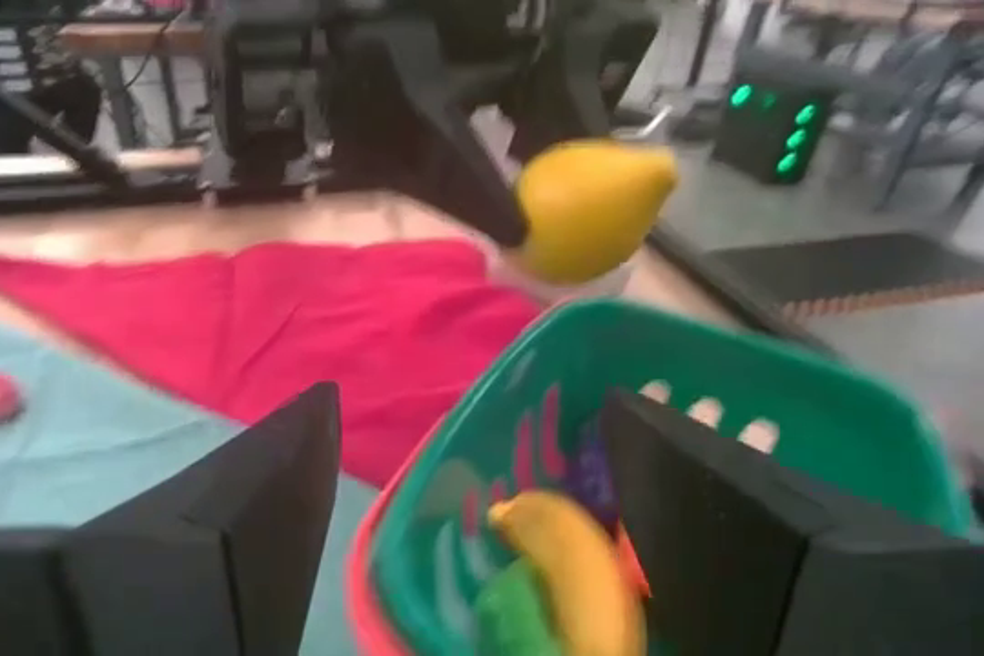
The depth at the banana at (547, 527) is 26 cm.
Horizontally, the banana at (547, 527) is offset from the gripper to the right.
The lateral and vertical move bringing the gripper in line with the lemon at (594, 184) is 4 cm to the right and 3 cm up.
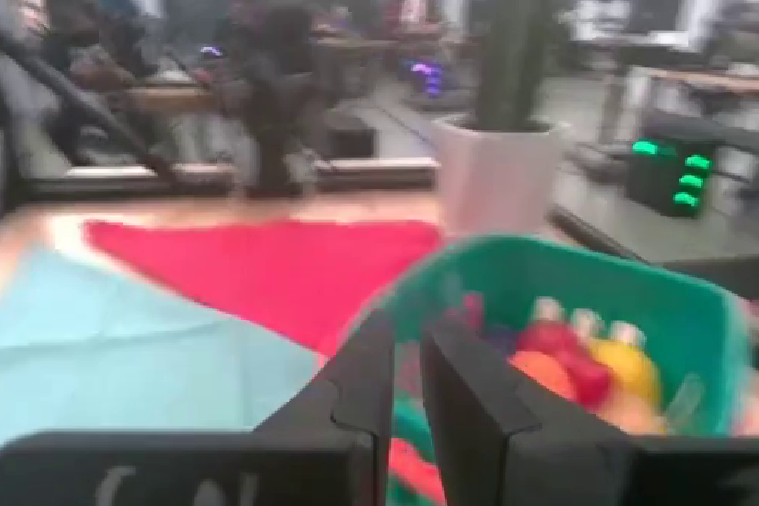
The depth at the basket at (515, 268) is 36 cm.
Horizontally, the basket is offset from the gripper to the right.
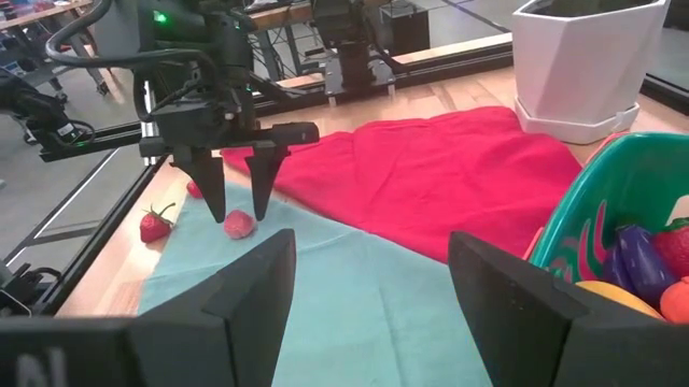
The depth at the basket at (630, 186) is 25 cm.
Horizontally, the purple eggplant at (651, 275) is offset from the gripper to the right.
